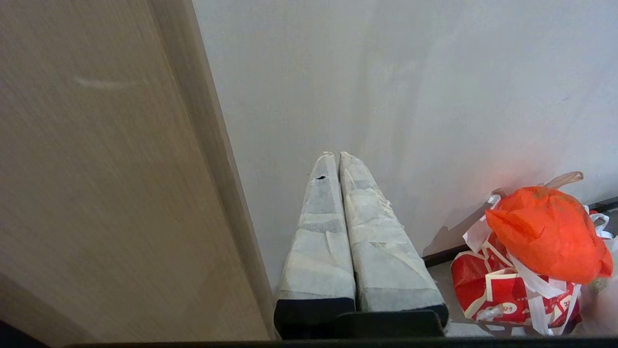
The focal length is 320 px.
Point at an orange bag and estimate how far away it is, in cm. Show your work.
Location: (539, 223)
Edges: (530, 187), (563, 280)
Size in pixels = √((563 − 530)² + (280 − 187)²) = 99 px
Actual size ≈ 19.1 cm
Distance = focal length × actual size / size in pixels = 320 × 19.1 / 99 = 61.7 cm
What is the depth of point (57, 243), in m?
0.247
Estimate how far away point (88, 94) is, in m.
0.183
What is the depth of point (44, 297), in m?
0.281
